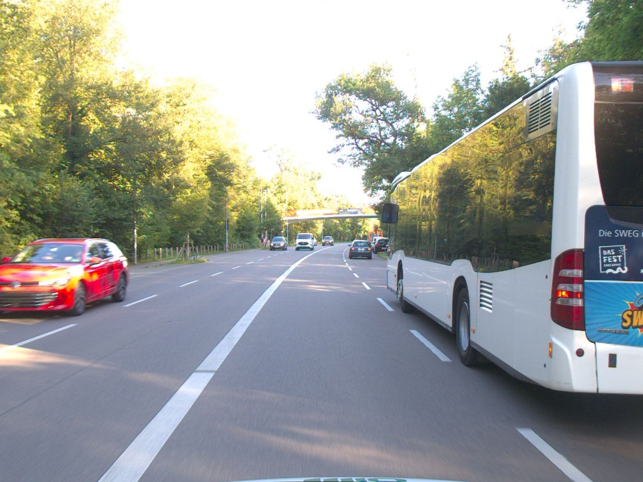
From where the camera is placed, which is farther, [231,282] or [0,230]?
[0,230]

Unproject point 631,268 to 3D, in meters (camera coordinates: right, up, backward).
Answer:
(2.02, -0.17, -4.24)

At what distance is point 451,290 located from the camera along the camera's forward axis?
9.03 m

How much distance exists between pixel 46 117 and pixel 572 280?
3093 centimetres

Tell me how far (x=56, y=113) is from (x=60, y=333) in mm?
24469

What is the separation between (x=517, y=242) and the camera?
614cm

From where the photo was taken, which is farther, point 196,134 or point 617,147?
point 196,134

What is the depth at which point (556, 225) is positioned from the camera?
5225 millimetres

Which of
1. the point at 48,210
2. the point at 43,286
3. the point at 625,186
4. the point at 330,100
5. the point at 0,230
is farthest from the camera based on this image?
the point at 330,100

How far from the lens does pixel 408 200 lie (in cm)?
1368

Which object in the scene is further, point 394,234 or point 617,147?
point 394,234

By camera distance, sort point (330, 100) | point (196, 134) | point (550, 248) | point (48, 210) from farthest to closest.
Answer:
point (196, 134)
point (330, 100)
point (48, 210)
point (550, 248)

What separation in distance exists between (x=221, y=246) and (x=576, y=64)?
69819 mm

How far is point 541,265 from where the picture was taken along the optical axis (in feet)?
17.8

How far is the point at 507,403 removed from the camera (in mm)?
6297

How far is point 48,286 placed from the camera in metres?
12.9

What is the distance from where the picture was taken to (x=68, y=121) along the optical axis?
36.4 metres

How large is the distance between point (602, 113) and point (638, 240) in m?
0.86

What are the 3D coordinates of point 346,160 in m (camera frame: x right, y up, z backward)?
(2.23, 6.94, -58.14)

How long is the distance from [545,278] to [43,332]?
832 centimetres

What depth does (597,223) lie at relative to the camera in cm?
437

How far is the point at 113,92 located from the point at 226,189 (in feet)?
112

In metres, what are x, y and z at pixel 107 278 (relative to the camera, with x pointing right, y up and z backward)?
(-4.76, -0.80, -14.42)
